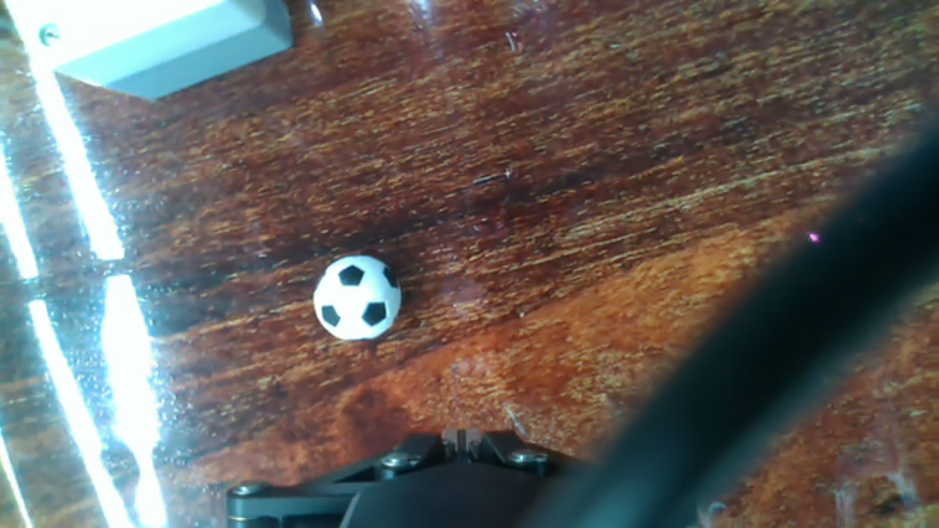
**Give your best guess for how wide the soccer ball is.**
about 1.3 inches

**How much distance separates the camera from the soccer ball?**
about 10.4 inches

